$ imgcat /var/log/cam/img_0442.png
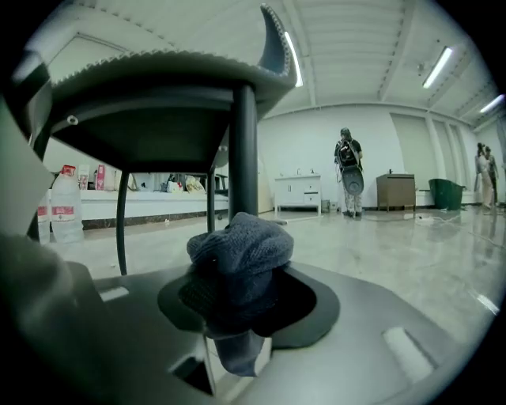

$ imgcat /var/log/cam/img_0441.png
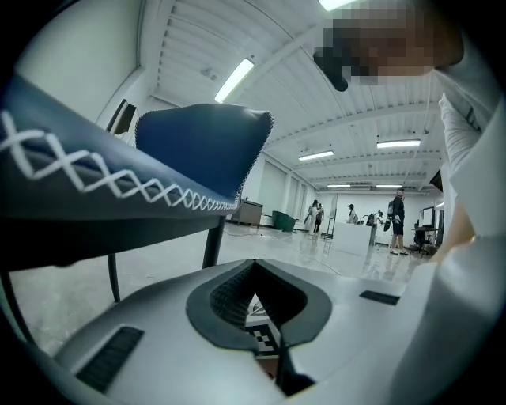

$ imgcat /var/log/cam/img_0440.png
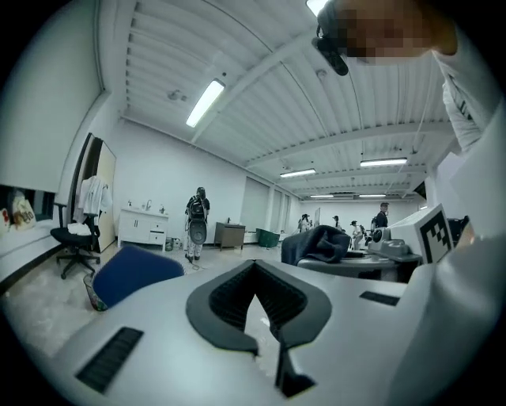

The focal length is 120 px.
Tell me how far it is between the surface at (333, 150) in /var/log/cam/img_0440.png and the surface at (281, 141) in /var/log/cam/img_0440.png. 1.37m.
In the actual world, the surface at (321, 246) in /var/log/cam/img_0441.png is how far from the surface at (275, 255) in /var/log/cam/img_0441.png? 1.62m.
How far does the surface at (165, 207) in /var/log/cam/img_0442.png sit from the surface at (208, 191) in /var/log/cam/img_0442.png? 1.32m.
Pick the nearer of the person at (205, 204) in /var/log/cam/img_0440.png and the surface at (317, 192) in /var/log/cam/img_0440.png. The person at (205, 204) in /var/log/cam/img_0440.png.
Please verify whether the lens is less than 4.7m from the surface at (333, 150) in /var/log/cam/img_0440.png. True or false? True.
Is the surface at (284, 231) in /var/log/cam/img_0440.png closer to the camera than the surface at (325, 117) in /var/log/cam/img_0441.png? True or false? False.
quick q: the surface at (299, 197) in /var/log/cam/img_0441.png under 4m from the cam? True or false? False.
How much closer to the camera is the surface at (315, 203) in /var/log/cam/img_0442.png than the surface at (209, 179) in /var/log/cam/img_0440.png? 1.09m.
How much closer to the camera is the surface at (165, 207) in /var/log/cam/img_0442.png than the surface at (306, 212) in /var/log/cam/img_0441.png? 4.15m.
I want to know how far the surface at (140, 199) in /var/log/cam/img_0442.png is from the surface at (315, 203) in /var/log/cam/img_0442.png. 2.91m.
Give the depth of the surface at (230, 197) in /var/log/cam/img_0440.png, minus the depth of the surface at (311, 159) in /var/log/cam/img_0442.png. 1.17m.
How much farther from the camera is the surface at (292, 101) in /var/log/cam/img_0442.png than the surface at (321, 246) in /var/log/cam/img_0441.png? 0.37m.
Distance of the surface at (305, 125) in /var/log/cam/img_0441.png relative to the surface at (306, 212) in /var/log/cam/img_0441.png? 3.91m.
